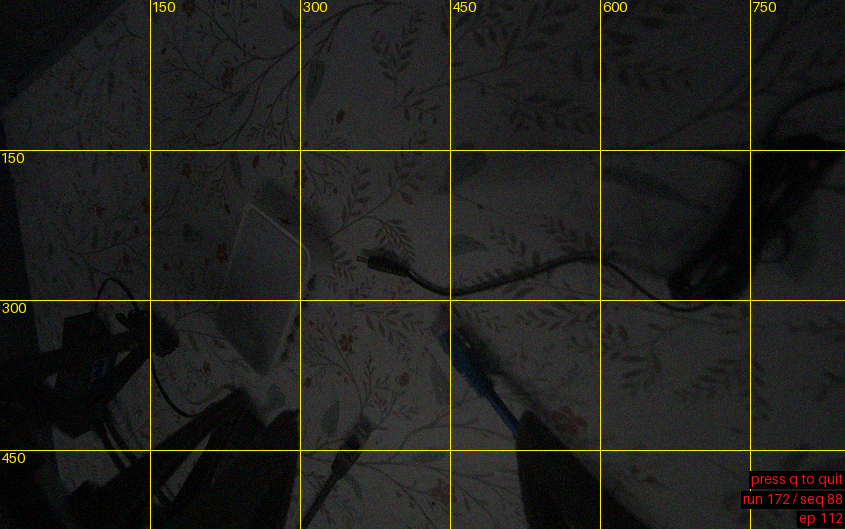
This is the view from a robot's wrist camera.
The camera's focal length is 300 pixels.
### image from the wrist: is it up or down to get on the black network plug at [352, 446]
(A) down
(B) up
A

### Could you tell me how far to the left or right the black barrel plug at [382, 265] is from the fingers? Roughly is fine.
Left 13 millimetres.

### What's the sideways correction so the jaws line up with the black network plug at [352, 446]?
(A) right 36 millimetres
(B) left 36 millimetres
B

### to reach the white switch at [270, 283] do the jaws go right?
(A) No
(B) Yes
A

